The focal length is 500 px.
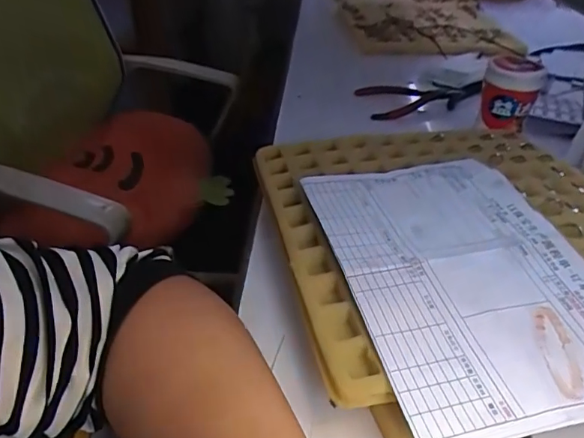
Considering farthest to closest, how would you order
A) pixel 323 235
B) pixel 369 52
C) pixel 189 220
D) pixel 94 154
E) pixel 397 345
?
1. pixel 189 220
2. pixel 94 154
3. pixel 369 52
4. pixel 323 235
5. pixel 397 345

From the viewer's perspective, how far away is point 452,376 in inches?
9.58

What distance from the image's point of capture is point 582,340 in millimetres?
264

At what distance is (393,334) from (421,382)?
2.9cm

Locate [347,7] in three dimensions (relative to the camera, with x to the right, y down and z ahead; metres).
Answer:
(0.112, -0.429, 1.014)

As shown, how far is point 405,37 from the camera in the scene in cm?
81.2

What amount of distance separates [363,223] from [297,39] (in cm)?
61.3

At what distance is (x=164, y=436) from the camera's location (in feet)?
0.660

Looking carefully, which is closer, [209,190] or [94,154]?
[94,154]

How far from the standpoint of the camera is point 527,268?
0.300m

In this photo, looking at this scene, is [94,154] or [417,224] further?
[94,154]

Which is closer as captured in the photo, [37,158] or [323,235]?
[323,235]

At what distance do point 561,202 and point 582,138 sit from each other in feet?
0.504

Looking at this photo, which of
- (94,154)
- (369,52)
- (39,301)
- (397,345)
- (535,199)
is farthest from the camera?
(94,154)

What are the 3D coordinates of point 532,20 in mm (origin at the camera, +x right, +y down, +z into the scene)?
(458, -377, 953)

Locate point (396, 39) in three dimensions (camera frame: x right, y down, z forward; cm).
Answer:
(16.9, -28.9, 80.5)

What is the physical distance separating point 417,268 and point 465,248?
0.039 m

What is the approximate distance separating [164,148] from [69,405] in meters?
0.870

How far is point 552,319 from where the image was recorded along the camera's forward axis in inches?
10.81

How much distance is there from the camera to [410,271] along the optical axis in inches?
11.54

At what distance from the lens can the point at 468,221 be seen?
0.333 m

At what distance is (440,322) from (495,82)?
30.7cm

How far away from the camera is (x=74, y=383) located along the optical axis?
23.8 centimetres
